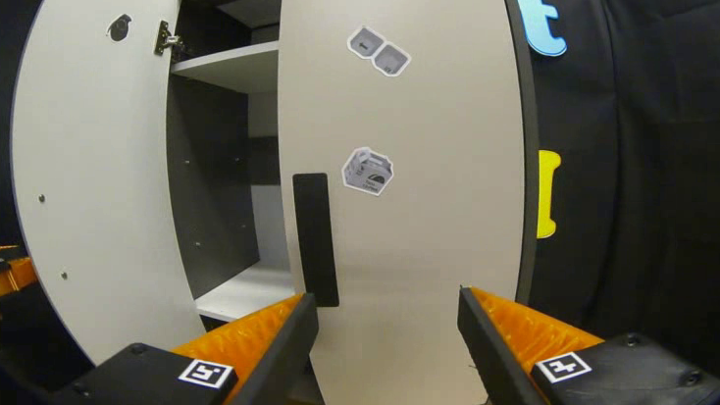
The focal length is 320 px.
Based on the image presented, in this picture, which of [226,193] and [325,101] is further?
[226,193]

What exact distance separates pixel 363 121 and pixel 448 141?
92mm

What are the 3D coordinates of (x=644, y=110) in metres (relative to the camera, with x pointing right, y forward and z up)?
(0.952, 0.685, 0.298)

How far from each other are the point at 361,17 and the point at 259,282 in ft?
1.858

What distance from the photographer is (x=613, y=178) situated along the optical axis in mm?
874

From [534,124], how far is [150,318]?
0.574 meters

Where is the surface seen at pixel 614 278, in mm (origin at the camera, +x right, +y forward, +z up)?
(946, 883, -381)

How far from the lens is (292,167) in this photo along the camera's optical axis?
0.330m

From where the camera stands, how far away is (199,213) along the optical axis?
51.4cm

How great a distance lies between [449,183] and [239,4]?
531 mm

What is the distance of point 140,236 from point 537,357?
1.478 ft

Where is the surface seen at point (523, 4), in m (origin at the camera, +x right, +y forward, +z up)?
(0.574, 0.782, 0.766)

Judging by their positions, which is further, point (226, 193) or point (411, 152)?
point (226, 193)

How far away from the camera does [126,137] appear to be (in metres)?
0.320

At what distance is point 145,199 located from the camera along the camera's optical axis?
0.369 metres

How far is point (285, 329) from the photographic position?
0.400ft

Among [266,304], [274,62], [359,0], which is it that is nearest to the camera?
[359,0]

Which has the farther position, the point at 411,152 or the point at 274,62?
the point at 274,62

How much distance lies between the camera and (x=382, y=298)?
0.354 m

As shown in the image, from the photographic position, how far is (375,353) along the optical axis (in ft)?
1.225

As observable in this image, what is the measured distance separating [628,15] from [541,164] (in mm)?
765

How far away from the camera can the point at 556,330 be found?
92mm

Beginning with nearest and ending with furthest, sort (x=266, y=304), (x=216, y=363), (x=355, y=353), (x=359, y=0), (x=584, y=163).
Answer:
(x=216, y=363) → (x=359, y=0) → (x=355, y=353) → (x=266, y=304) → (x=584, y=163)
